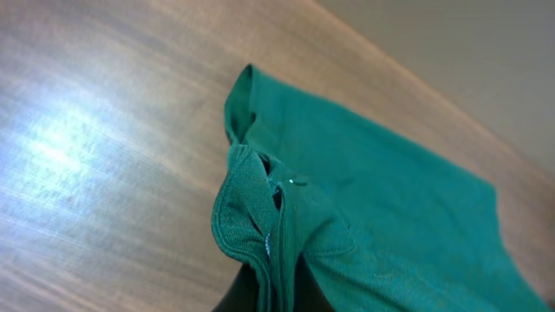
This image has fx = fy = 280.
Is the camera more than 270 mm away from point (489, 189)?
yep
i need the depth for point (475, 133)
About 540 mm.
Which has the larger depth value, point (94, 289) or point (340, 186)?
The more distant is point (340, 186).
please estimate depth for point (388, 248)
About 368 mm.
